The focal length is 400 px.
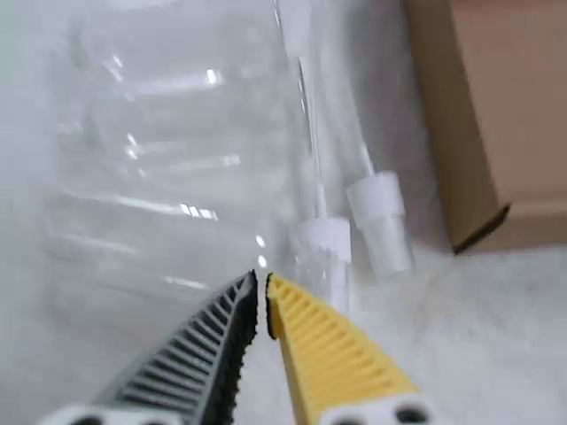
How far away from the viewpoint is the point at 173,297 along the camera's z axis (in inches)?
7.11

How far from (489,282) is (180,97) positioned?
172 millimetres

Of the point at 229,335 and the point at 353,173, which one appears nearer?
the point at 229,335

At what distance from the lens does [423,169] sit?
19.4 centimetres

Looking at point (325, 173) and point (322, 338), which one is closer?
point (322, 338)

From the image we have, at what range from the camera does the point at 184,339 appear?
0.335 feet

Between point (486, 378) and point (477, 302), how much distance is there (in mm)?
31

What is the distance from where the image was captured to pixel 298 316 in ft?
0.373

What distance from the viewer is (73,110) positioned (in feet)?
0.657

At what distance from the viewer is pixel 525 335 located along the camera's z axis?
6.89 inches

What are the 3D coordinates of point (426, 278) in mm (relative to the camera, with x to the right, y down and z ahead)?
(69, 32, 183)

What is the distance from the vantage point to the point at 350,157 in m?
0.198

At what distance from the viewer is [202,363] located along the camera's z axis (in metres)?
0.093

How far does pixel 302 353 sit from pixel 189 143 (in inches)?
5.11

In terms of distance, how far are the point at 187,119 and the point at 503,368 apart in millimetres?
183

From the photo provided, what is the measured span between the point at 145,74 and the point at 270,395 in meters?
0.167

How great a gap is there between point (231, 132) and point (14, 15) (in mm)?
139

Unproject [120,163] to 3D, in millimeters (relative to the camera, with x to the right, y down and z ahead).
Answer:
(-74, -22, 193)

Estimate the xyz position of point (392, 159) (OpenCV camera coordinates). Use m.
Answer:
(0.057, -0.024, 0.197)

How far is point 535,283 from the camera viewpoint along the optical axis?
181 mm
